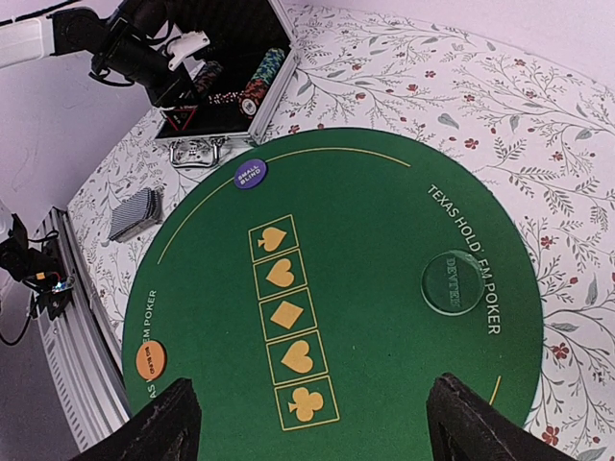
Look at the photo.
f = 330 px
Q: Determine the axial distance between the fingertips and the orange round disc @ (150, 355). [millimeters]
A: ~182 millimeters.
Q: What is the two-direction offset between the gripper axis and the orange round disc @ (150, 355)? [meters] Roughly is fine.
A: 0.19 meters left, 0.20 meters down.
